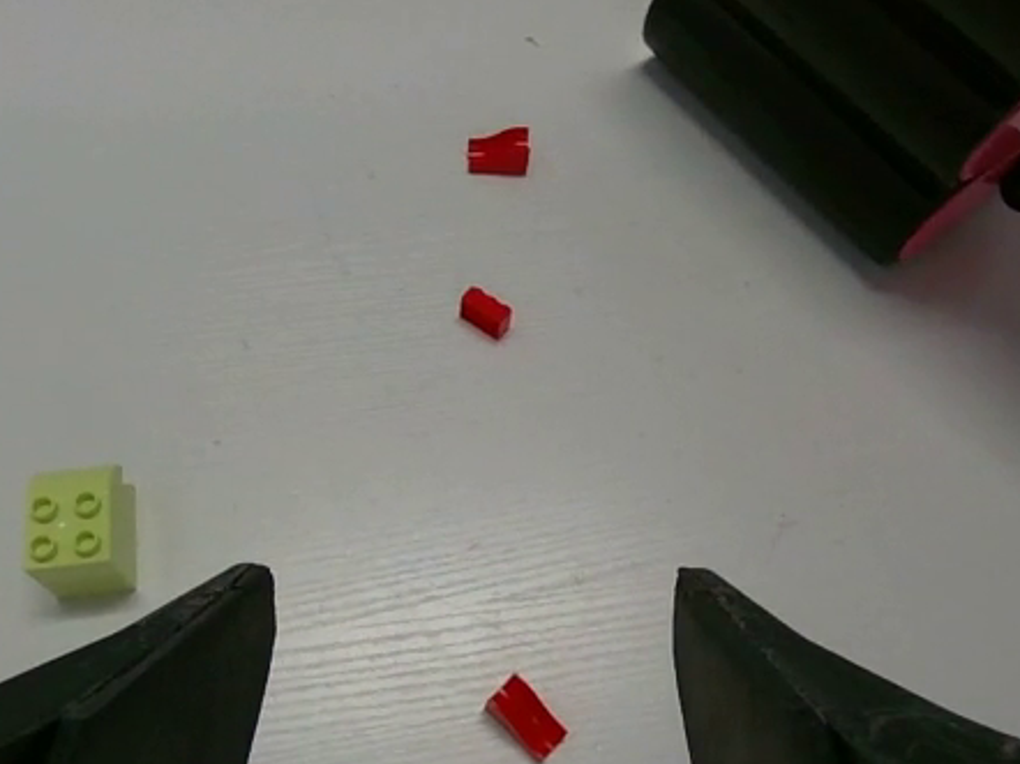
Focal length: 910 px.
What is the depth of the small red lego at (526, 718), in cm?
36.0
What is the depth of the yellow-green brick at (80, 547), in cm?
37.4
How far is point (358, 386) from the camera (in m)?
0.427
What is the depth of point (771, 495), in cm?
42.7
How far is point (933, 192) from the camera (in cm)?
43.0
